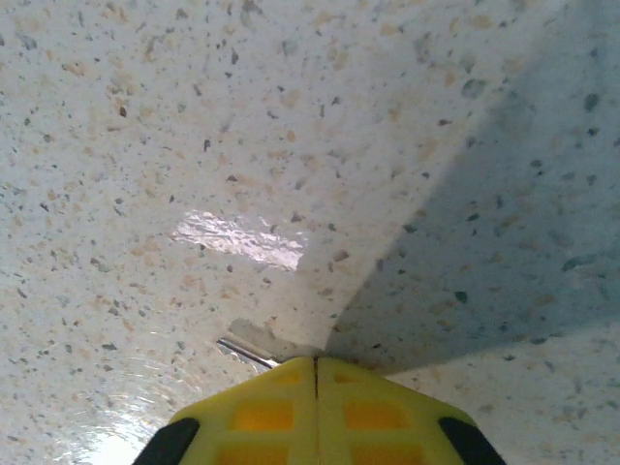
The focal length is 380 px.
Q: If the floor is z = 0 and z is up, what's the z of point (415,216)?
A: about 0 millimetres
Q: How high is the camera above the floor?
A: about 74 millimetres
